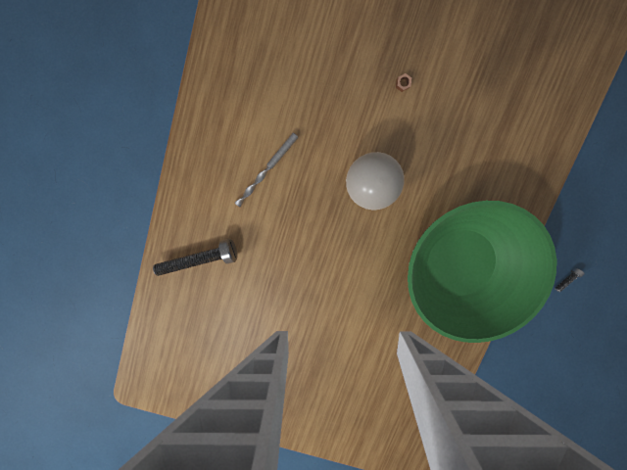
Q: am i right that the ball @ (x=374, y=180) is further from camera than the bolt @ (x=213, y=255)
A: No
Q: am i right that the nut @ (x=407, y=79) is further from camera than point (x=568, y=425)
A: No
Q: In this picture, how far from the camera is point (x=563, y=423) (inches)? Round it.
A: Somewhere near 10 in.
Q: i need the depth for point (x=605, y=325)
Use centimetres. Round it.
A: Roughly 25 cm.
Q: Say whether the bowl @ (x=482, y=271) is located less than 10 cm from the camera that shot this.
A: No
